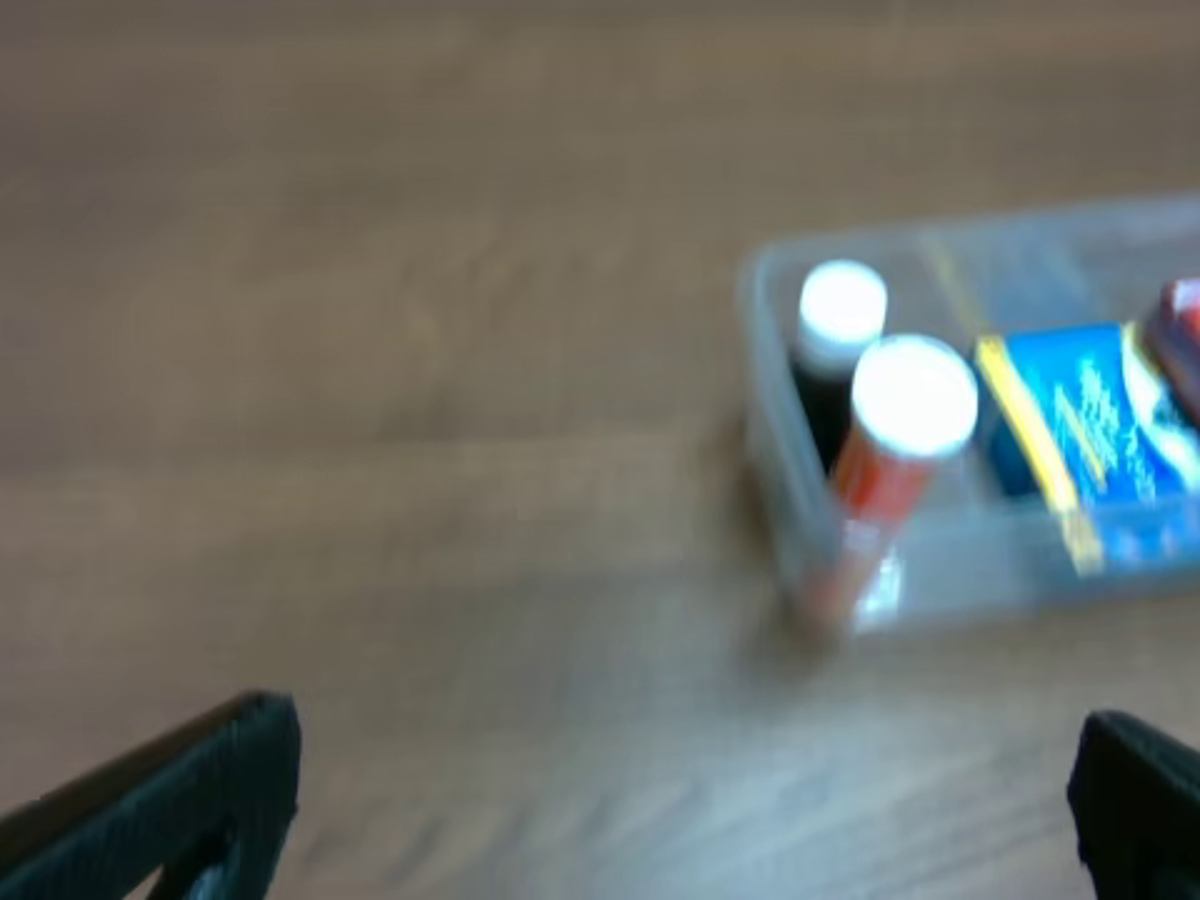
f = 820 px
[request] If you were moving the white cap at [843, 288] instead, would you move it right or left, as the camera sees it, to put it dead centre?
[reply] Left
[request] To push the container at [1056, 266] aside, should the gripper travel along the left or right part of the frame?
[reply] Right
